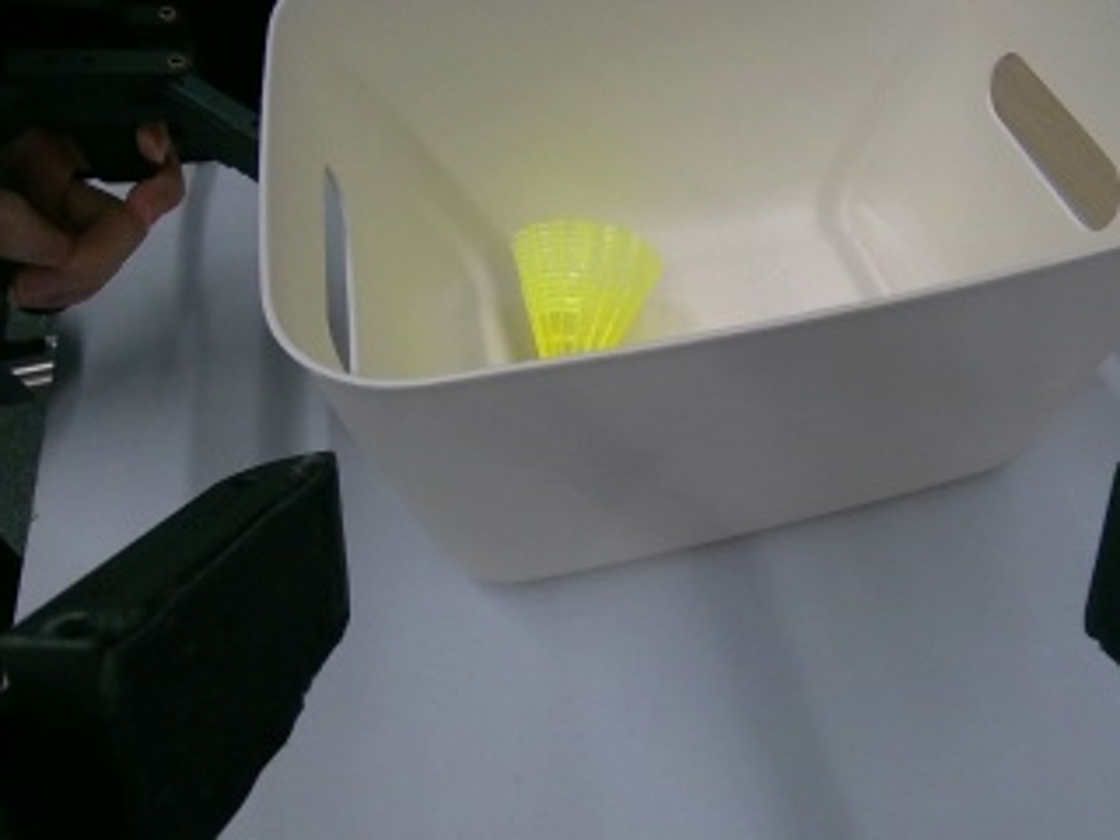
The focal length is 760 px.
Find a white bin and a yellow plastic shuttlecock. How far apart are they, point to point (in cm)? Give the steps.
White bin: pixel (925, 183), depth ≈ 34.9 cm
Yellow plastic shuttlecock: pixel (586, 264), depth ≈ 30.5 cm
Offset in the image plane ≈ 16.0 cm
Depth offset = 34.9 - 30.5 = 4.4 cm
Total distance = √(offset in the image plane² + depth offset²) = √(16.0² + 4.4²) = 16.6 cm
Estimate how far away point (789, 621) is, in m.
0.282
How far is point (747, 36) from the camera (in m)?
0.317
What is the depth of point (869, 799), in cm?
25.0
